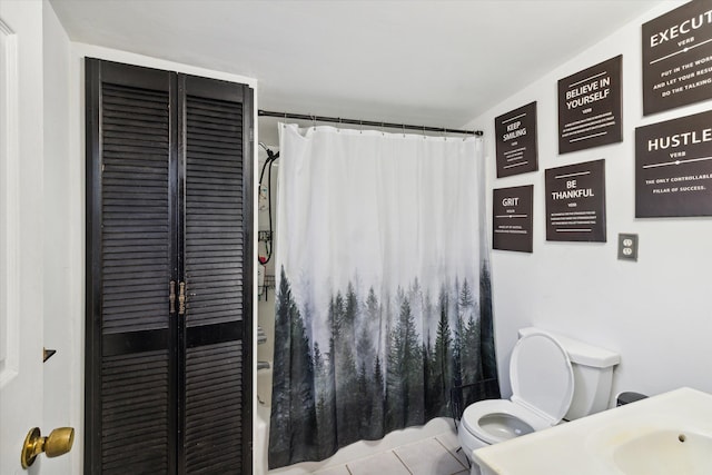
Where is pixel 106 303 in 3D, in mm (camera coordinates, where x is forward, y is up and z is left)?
(1396, -284, 1079)

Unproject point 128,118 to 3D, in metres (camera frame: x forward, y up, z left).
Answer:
(1.43, 0.53, 1.01)

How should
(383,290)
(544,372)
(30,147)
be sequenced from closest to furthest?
(30,147), (544,372), (383,290)

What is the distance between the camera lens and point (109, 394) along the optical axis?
4.60 ft

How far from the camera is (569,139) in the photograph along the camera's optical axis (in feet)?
5.72

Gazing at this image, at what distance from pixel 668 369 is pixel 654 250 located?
19.6 inches

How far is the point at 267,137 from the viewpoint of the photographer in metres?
2.43

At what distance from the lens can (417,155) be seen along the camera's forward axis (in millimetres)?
2191

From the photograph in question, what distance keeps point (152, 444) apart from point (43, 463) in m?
0.42

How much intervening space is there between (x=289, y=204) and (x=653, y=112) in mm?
1769

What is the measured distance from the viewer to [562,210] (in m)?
1.79

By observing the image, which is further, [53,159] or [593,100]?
[593,100]

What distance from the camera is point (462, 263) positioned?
7.52 feet

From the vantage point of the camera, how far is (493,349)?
7.53 feet

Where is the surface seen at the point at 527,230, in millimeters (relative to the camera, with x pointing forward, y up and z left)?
(2012, 42, -1070)

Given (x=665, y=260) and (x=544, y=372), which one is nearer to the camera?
(x=665, y=260)

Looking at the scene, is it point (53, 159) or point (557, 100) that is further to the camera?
point (557, 100)

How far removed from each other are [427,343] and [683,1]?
2052mm

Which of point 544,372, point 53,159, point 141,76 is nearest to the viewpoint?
point 53,159

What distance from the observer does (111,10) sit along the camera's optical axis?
48.6 inches

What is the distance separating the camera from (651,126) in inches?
54.3

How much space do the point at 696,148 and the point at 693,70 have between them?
0.30 m

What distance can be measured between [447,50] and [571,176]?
931 mm
